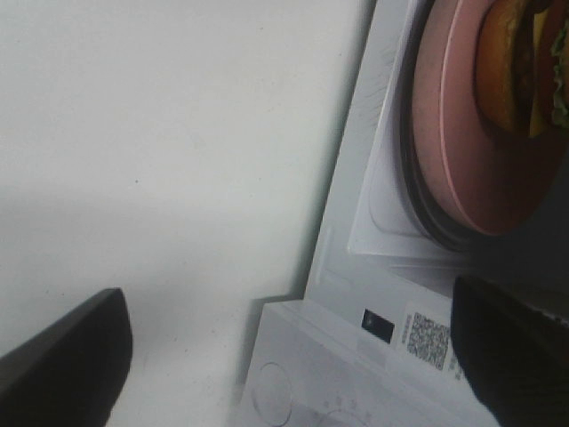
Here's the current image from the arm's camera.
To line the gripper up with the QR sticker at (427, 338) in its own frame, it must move 6.9 cm down.
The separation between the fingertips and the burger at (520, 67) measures 25.4 cm.
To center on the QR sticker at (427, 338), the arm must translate right.
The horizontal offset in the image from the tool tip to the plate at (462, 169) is 12.9 cm right.
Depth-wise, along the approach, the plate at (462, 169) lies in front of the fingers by 19.6 cm.
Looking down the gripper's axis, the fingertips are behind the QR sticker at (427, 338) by 7.4 cm.
